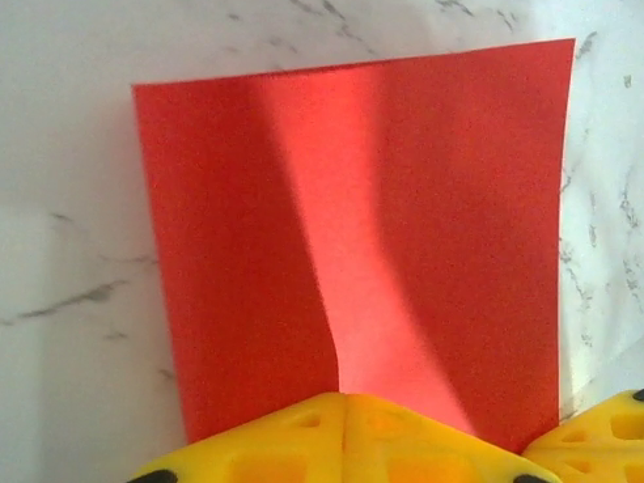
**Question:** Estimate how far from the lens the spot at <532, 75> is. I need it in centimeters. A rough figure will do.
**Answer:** about 11 centimeters

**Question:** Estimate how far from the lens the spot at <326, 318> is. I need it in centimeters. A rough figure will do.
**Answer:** about 9 centimeters

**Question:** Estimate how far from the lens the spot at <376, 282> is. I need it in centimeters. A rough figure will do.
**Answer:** about 10 centimeters

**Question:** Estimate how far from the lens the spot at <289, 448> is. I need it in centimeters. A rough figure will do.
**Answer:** about 7 centimeters

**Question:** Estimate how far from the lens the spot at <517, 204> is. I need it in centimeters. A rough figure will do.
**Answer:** about 12 centimeters

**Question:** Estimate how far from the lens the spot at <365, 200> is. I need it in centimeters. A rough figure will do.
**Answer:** about 9 centimeters

